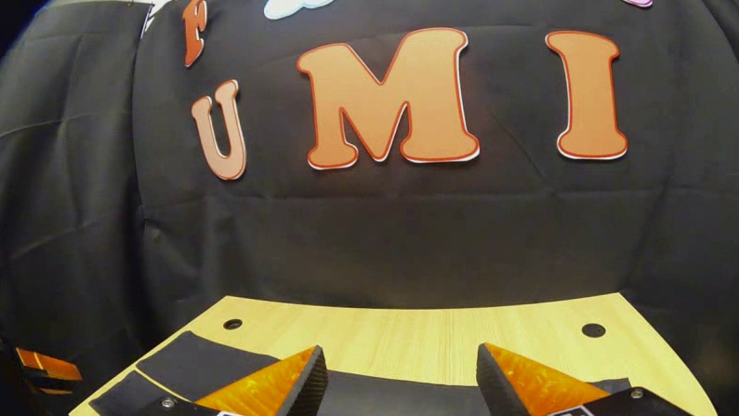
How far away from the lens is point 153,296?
918mm

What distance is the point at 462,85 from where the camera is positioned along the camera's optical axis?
47.2 cm

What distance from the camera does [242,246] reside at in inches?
29.57

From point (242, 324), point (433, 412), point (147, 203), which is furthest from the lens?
point (147, 203)

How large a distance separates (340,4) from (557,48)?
0.45 m

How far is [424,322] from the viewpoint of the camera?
58.0 cm

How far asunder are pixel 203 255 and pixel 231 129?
464mm

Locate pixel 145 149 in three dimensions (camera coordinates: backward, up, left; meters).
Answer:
(-0.792, 0.236, 0.778)

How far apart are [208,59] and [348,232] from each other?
666 mm

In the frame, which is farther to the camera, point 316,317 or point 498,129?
point 316,317

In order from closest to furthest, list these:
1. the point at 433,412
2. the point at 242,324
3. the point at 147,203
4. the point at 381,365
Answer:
the point at 433,412, the point at 381,365, the point at 242,324, the point at 147,203

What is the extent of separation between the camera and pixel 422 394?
0.36 m

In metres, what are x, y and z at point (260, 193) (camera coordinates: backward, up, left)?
(-0.679, 0.042, 0.261)

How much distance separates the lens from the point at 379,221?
0.60 meters

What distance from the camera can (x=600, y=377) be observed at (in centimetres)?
29.5

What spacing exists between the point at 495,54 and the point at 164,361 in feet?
3.11

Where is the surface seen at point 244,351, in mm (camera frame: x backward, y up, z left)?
(-496, -321, 260)

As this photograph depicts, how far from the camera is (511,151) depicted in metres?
0.49

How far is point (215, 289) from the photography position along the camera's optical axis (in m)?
0.86

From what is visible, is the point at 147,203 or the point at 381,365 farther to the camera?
the point at 147,203

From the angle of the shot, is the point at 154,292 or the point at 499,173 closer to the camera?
the point at 499,173

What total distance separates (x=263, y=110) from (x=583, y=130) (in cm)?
67.4

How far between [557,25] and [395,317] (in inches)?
30.72
